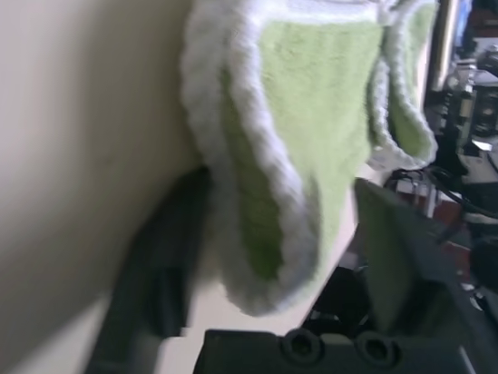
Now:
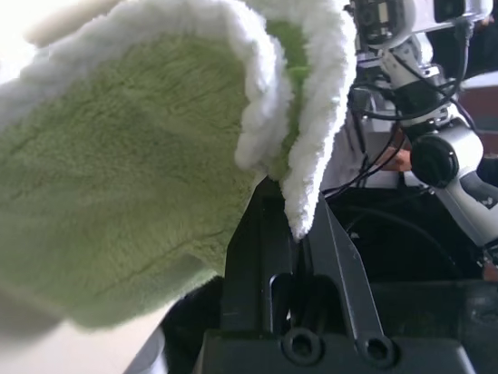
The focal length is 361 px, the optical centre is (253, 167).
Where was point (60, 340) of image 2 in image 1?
hidden
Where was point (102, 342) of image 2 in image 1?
hidden
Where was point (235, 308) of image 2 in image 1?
on the gripper
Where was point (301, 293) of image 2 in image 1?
on the gripper
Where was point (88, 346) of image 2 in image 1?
hidden
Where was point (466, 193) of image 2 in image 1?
out of view
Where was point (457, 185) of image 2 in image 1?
out of view
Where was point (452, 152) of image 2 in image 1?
out of view
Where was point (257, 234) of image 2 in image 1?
on the gripper
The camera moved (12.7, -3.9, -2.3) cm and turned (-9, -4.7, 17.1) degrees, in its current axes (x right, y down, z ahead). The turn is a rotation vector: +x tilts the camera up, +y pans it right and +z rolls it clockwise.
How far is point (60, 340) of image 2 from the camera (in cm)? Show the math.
Match in image 1: hidden, so can't triangulate
Depth by eye ~ 19.5 cm
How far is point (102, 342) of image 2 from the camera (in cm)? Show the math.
Match in image 1: hidden, so can't triangulate
Depth by eye ~ 21.6 cm
